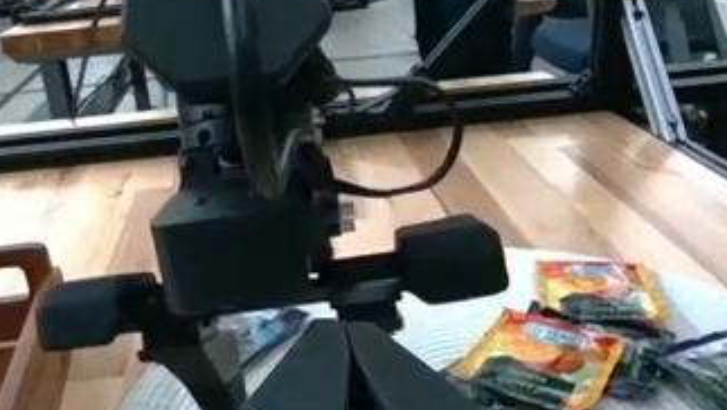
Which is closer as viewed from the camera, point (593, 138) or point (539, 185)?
point (539, 185)

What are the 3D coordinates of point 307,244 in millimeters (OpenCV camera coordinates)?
(-18, 12, 226)

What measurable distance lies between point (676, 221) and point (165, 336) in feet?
1.298

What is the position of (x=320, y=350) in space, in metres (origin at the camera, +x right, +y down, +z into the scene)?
(-0.006, 0.018, 0.091)

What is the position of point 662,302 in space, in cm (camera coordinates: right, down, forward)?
(16.4, 5.5, 41.8)

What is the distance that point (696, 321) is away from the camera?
1.345 ft

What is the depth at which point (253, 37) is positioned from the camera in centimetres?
20.3

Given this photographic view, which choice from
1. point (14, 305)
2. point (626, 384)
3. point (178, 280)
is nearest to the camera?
point (178, 280)

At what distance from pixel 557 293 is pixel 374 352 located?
36.0 centimetres

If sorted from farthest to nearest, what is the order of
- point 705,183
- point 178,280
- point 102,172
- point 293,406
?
point 102,172, point 705,183, point 178,280, point 293,406

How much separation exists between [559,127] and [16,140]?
56.1cm

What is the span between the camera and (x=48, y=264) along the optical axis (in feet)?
1.293

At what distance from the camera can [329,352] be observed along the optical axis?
0.090 meters

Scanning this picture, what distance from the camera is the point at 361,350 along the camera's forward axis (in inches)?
3.61

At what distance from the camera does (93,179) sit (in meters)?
0.683

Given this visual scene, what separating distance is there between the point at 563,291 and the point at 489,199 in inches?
6.22

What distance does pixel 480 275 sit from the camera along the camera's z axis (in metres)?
0.276

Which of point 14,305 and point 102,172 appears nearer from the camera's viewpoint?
point 14,305

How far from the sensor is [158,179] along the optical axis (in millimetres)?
665

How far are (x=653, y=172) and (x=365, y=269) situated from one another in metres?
0.415

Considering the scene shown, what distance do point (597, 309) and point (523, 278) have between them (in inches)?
2.28

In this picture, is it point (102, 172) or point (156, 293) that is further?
point (102, 172)

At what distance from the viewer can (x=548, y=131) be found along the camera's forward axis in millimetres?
737
